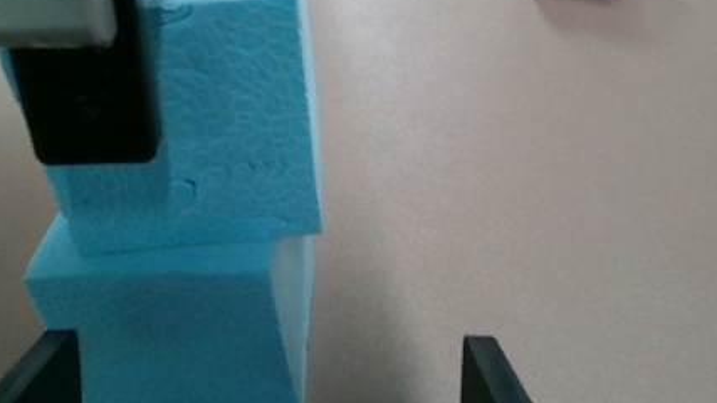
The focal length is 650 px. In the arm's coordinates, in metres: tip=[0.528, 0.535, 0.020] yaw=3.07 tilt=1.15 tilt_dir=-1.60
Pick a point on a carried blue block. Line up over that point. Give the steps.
Carried blue block: at (232, 177)
Going straight down, the gripper lands at: (277, 348)
Gap right in the picture ~ -0.002 m
Gap up in the picture ~ 0.005 m
Picture right, in the arm's axes = (cos(yaw), sin(yaw)) = (cos(3.07), sin(3.07)) = (-0.997, 0.072)
Picture up, in the arm's axes = (-sin(yaw), cos(yaw)) = (-0.072, -0.997)
Move = gap right * picture right + gap up * picture up = -0.002 * (-0.997, 0.072) + 0.005 * (-0.072, -0.997) = (0.002, -0.005) m
Target = tip + move = (0.528, 0.535) + (0.002, -0.005) = (0.530, 0.530) m
Length of the move = sqrt(0.002**2 + (-0.005)**2) = 0.005 m
Lined up to begin with (within 0.02 m)? 0.005 < 0.02, so yes
